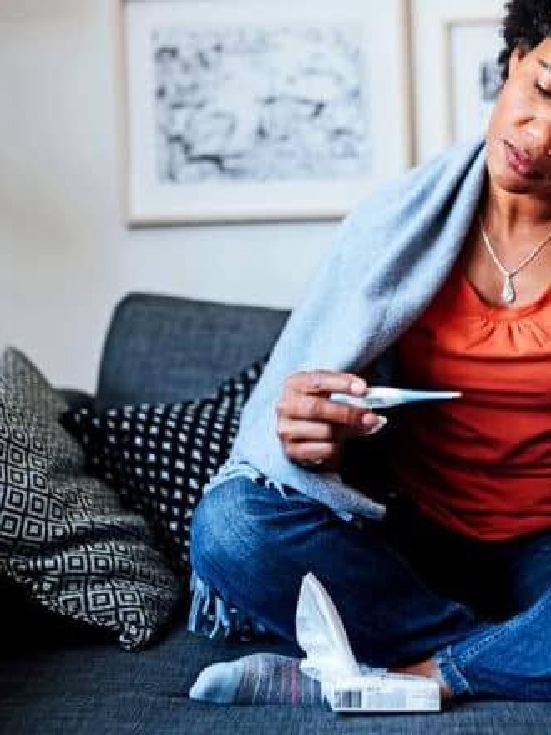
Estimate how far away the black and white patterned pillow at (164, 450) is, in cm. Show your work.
Endpoints: (267, 354), (186, 572)
True size: about 33.7 cm
Apparent size = sqrt((267 - 186)^2 + (572 - 354)^2) = 233 px
Focal length: about 1230 px
Depth = focal length * true size / apparent size = 1230 * 33.7 / 233 = 177.9 cm
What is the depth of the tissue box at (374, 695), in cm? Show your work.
Endpoints: (321, 692), (441, 693)
True size: about 13.1 cm
Apparent size = sqrt((441 - 321)^2 + (693 - 692)^2) = 120 px
Depth = focal length * true size / apparent size = 1230 * 13.1 / 120 = 134.3 cm
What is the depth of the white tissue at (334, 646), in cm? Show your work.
Endpoints: (299, 590), (440, 711)
True size: about 20.9 cm
Apparent size = sqrt((440 - 299)^2 + (711 - 590)^2) = 186 px
Depth = focal length * true size / apparent size = 1230 * 20.9 / 186 = 138.2 cm
